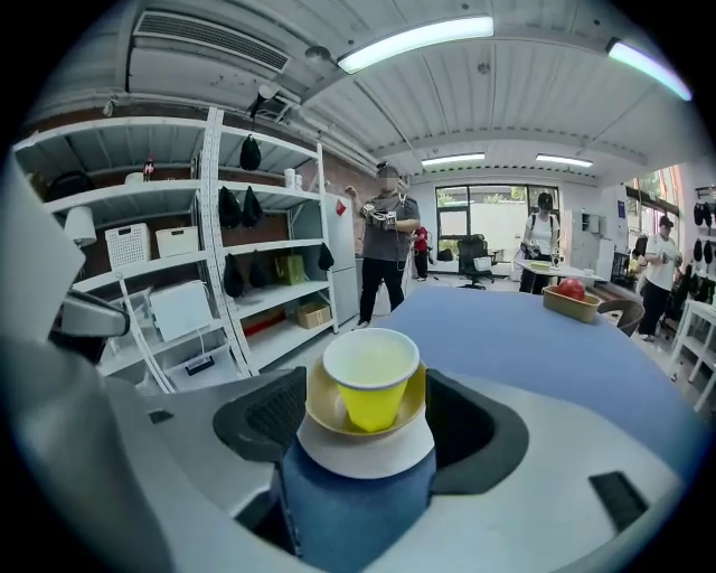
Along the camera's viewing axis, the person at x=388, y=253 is 1.5 m out.
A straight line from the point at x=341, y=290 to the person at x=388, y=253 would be 0.7 m long.
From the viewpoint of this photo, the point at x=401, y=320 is 0.4 m away.
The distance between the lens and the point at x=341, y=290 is 1.9 m.
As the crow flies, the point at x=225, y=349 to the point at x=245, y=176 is 1.6 m.
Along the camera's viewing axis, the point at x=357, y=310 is 2.3 m out.
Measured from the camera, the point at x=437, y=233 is 4.3 m away.
